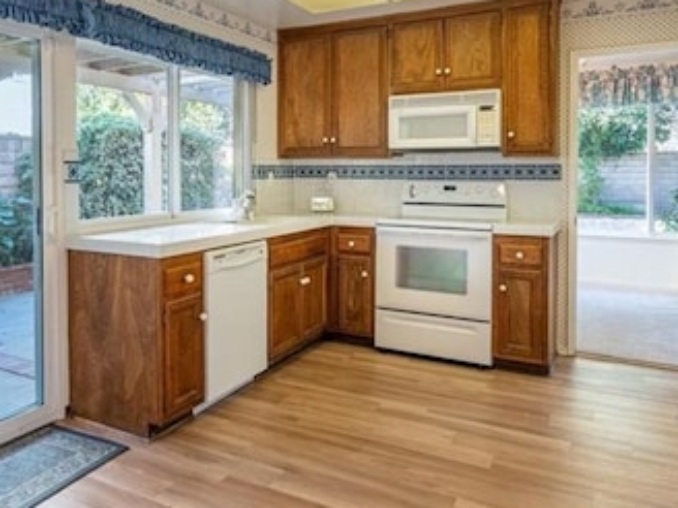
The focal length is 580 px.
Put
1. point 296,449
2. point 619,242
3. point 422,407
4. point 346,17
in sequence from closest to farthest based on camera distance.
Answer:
1. point 296,449
2. point 422,407
3. point 346,17
4. point 619,242

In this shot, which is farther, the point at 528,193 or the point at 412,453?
the point at 528,193

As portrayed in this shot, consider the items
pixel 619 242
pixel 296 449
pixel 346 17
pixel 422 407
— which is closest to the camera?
pixel 296 449

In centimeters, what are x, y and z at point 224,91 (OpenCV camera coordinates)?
(-87, -122, 416)

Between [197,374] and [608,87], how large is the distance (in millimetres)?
5937

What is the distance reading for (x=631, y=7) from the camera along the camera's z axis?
3.90 m

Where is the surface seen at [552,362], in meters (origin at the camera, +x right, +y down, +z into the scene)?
(1.33, 0.66, 4.10)

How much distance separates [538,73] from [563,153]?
610mm

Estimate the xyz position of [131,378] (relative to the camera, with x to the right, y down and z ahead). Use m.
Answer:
(-1.00, 0.59, 2.74)

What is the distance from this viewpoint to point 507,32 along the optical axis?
3.85 metres

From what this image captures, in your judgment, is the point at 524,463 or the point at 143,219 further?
the point at 143,219

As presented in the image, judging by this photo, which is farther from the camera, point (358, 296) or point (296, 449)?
point (358, 296)

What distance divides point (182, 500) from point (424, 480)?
97 cm

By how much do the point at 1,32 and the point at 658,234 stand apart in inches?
268

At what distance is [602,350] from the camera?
4.49 metres

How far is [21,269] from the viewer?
2.68 metres

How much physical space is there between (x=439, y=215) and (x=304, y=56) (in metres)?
1.59

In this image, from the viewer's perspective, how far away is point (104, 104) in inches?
123

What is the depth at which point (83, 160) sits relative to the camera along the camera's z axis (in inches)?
117

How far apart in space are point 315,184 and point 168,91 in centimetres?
161

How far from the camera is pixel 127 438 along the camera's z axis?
2.73 m

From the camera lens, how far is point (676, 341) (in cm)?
475

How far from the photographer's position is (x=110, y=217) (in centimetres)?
317
